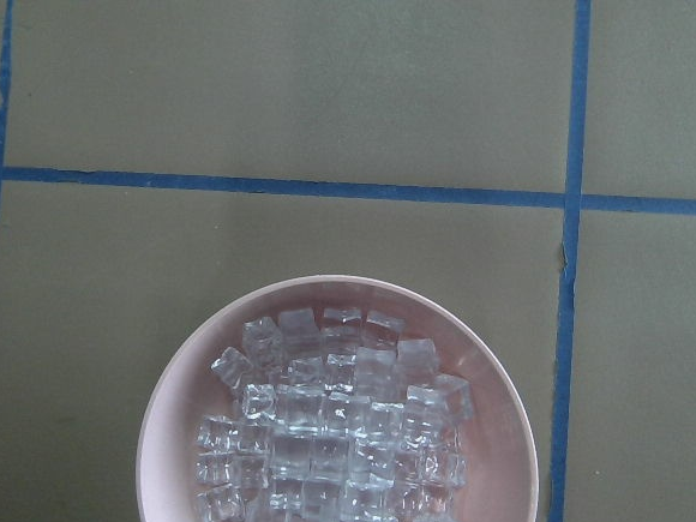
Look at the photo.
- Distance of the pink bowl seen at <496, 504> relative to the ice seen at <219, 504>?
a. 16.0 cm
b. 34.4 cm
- a
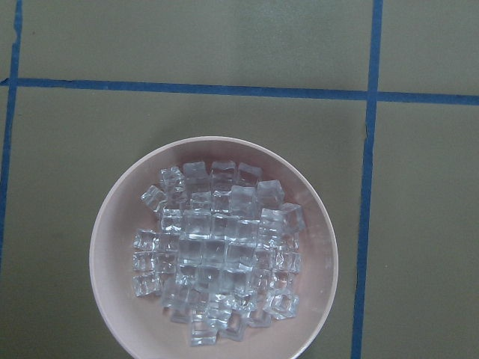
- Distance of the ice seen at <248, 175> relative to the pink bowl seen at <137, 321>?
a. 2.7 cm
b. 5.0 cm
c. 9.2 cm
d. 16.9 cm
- d
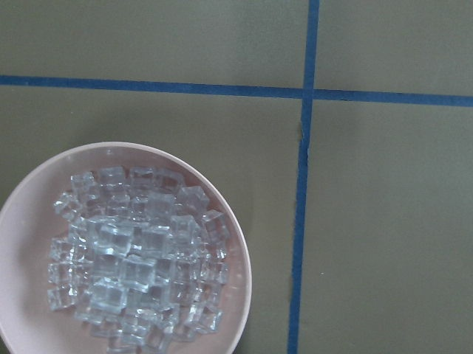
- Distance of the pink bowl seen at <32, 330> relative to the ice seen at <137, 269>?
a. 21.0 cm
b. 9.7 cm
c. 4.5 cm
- b
